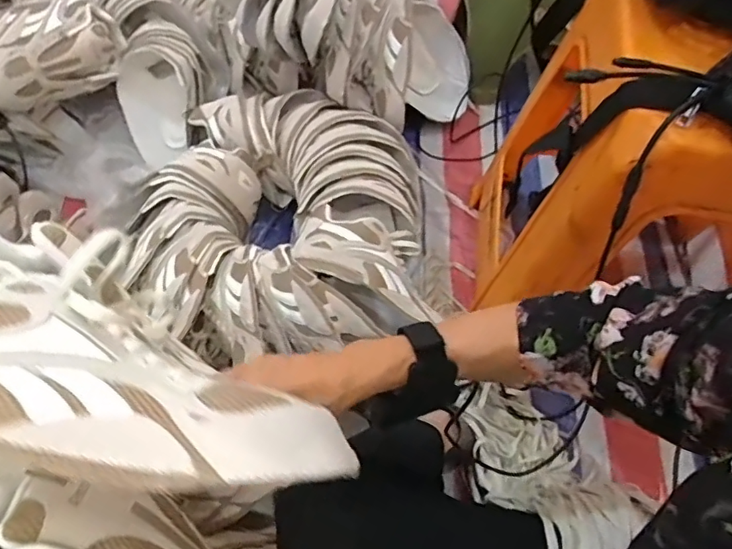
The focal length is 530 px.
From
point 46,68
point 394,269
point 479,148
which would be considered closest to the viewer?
point 394,269

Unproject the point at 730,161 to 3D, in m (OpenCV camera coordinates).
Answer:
(0.291, -0.090, 0.444)

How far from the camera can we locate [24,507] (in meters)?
0.281

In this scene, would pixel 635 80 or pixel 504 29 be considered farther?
pixel 504 29

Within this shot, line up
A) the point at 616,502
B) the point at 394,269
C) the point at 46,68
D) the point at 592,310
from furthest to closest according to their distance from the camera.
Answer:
the point at 46,68 > the point at 394,269 > the point at 616,502 > the point at 592,310

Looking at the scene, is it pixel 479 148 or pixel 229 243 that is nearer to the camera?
pixel 229 243

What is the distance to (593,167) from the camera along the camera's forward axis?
0.512 metres

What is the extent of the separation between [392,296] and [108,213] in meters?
0.499

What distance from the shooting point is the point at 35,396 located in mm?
252

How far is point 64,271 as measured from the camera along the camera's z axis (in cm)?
31.1

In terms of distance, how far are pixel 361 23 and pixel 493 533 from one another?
28.22 inches

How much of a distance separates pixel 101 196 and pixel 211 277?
31.0cm

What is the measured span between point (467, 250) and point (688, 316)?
636 mm

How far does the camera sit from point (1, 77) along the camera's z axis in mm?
755

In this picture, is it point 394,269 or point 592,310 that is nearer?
point 592,310

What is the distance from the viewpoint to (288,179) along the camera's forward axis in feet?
2.859

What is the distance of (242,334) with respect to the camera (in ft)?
2.218

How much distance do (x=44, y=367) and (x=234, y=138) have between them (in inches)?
25.16

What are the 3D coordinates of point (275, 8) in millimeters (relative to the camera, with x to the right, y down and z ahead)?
(-139, -403, 816)

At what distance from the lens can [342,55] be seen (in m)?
0.817

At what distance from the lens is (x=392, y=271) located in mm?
715

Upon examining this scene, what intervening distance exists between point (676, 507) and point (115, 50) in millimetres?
956

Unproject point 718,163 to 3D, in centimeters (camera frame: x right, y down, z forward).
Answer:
(28.2, -8.9, 44.5)
